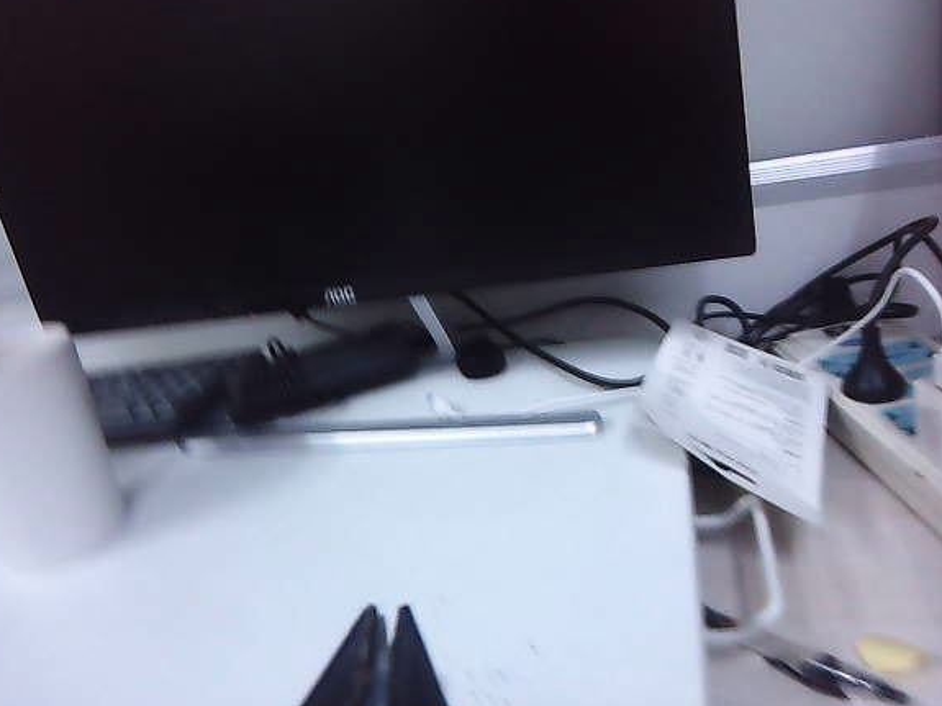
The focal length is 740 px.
To be level with the power strip near (908, 413), the gripper must still advance 288 millimeters.
The gap from the gripper tips to the cup near (28, 448) is around 386 millimeters.
The off-center distance of the power strip near (908, 413) from the gripper centerline is 264 millimeters right.
